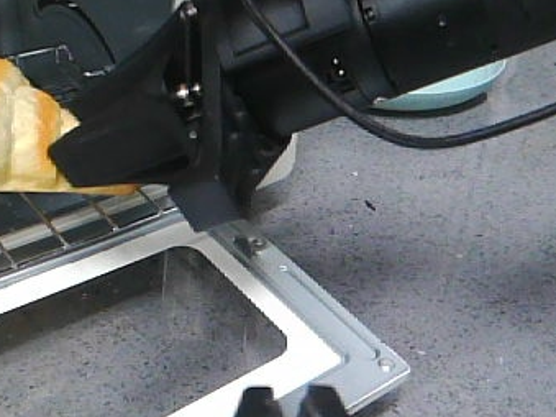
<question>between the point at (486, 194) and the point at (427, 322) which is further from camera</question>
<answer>The point at (486, 194).</answer>
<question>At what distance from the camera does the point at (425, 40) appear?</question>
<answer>0.273 m.</answer>
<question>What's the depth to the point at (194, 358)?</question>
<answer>0.391 m.</answer>
